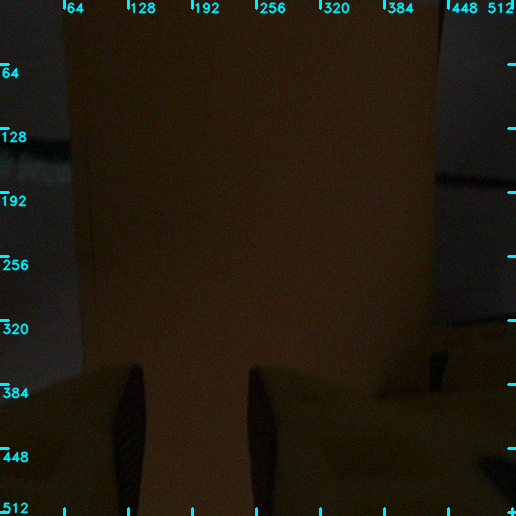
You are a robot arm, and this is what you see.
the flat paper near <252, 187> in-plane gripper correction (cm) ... 1.2 right and 1.2 up
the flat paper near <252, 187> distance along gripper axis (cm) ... 4.6
